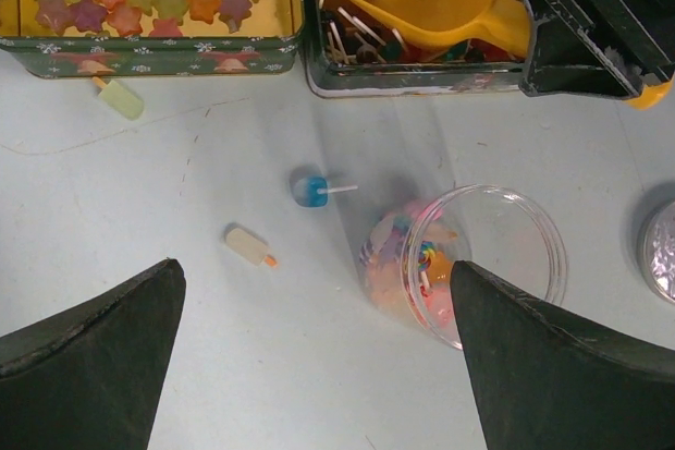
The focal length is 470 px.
| left or right from the jaws to the scoop at column 465, row 11 | Right |
| the jar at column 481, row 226 lateral displacement from the fingertips | Right by 118 mm |
| remaining gripper advance to the scoop at column 465, row 11 | 192 mm |
| the jar axial distance ahead of gripper | 125 mm |
